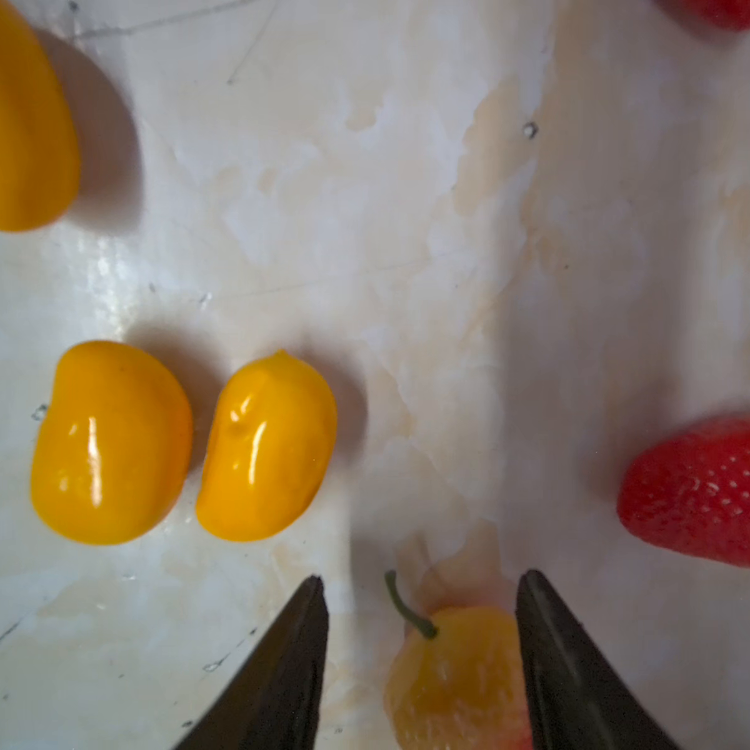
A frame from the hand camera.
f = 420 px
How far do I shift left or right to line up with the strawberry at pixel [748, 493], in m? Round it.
0.08 to the right
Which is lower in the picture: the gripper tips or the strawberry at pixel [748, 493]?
the gripper tips
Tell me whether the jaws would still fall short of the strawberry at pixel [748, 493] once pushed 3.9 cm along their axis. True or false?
false
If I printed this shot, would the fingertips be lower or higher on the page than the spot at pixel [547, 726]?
higher
